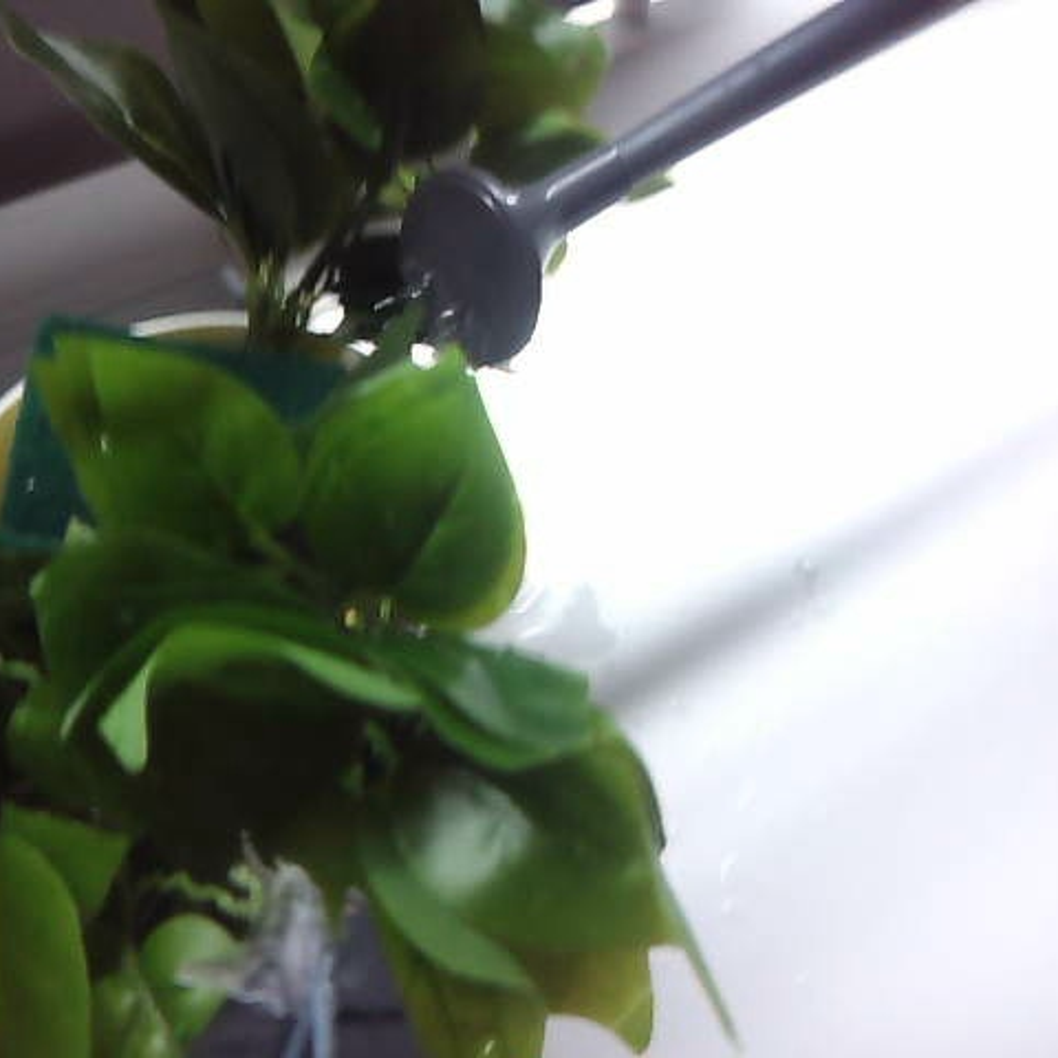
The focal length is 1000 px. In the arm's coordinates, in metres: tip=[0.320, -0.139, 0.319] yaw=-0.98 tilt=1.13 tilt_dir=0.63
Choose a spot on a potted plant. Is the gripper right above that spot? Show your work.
Potted plant: at (67, 781)
Spot straight below the gripper: below the image
Offset right in the image ≈ -0.057 m
Offset up in the image ≈ 0.041 m
Image right, in the arm's axes = (cos(yaw), sin(yaw)) = (cos(-0.98), sin(-0.98)) = (0.557, -0.830)
Image up, in the arm's axes = (-sin(yaw), cos(yaw)) = (0.830, 0.557)
Move = offset right × image right + offset up × image up = -0.057 × (0.557, -0.830) + 0.041 × (0.830, 0.557) = (0.002, 0.070) m
New position = tip + move = (0.320, -0.139) + (0.002, 0.070) = (0.322, -0.069) m
Length of the move = √(0.002² + 0.070²) = 0.070 m
Lined up (within 0.02 m)? 0.070 ≥ 0.02, so no
